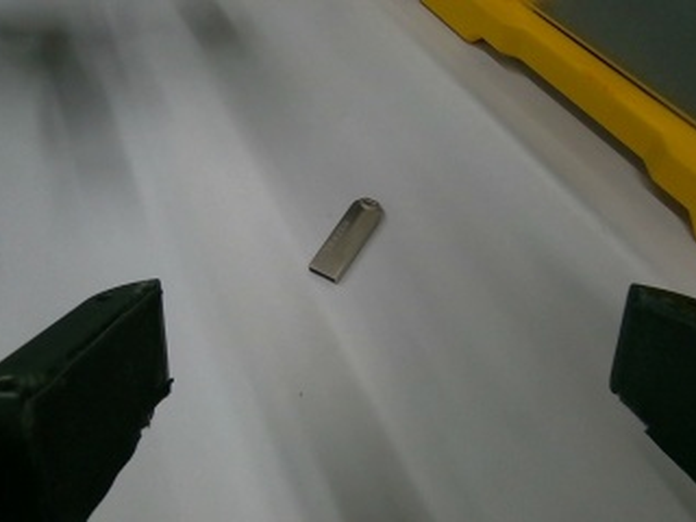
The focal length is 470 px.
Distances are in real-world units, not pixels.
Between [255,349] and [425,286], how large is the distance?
6.5cm

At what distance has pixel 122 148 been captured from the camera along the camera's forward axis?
227 millimetres

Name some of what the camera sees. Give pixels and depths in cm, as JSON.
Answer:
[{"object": "stick", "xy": [346, 238], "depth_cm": 18.4}, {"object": "organizer", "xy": [664, 120], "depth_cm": 17.4}]

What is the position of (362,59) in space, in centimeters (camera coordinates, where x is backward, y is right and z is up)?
(-24.7, 0.7, 10.5)

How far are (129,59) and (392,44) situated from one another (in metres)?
0.149

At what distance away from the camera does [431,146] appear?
0.690 ft

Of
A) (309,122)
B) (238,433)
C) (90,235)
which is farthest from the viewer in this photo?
(309,122)

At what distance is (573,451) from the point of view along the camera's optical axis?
14.2 cm

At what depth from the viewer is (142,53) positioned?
0.267m

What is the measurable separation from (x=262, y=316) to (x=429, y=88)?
0.457ft

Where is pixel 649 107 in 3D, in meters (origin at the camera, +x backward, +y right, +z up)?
(-0.179, 0.113, 0.058)

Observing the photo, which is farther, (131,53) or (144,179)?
(131,53)

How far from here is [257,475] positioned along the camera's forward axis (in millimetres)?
145

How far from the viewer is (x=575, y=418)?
0.480ft

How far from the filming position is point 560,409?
148mm

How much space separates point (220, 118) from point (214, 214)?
0.060m

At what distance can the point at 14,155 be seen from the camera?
23.1 centimetres

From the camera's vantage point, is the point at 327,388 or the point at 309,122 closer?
the point at 327,388
